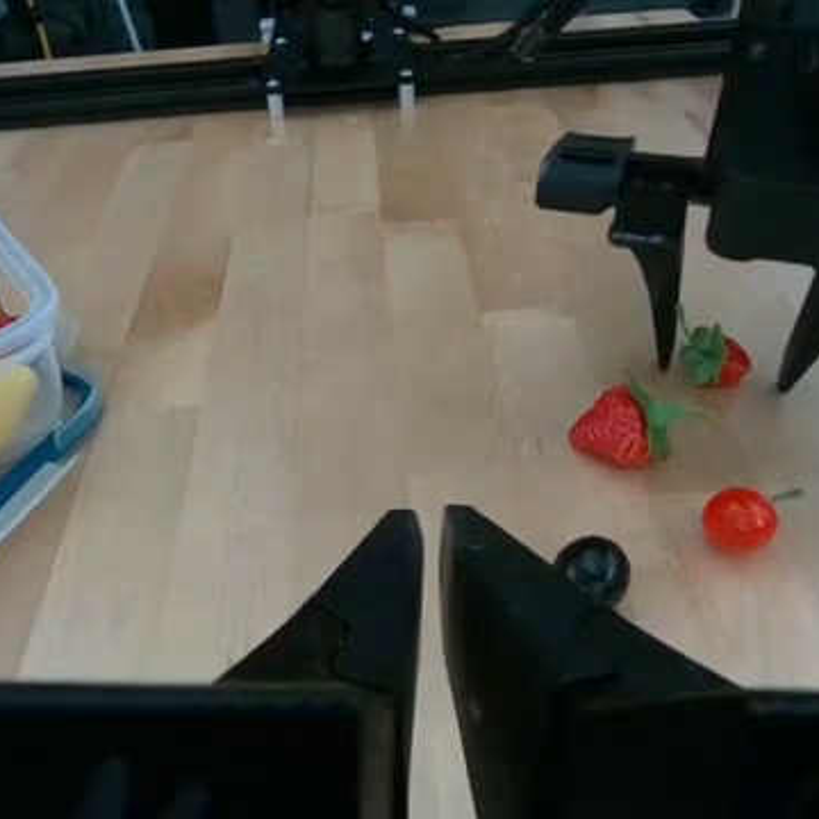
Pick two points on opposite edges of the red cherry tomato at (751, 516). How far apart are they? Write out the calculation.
True size ≈ 2.2 cm
Endpoints: (751, 487), (751, 551)
Apparent size = 551 − 487 = 64 px
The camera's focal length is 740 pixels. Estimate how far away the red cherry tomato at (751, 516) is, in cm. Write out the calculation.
Depth = focal length × true size / apparent size = 740 × 2.2 / 64 = 25.4 cm
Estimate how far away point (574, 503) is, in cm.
28.8
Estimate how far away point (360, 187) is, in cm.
49.0
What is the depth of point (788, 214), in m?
0.237
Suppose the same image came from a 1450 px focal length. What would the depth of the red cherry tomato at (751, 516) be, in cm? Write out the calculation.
Depth = focal length × true size / apparent size = 1450 × 2.2 / 64 = 49.8 cm
